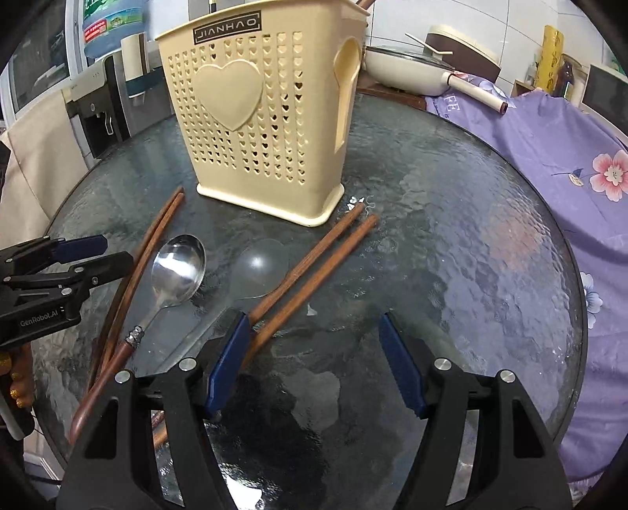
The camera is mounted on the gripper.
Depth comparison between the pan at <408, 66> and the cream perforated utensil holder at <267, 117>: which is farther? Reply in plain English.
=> The pan sits farther back.
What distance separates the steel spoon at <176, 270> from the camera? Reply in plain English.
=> About 0.134 metres.
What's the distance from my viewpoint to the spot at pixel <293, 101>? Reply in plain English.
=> About 0.112 metres.
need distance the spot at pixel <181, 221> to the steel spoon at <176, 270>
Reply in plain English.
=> ~0.074 metres
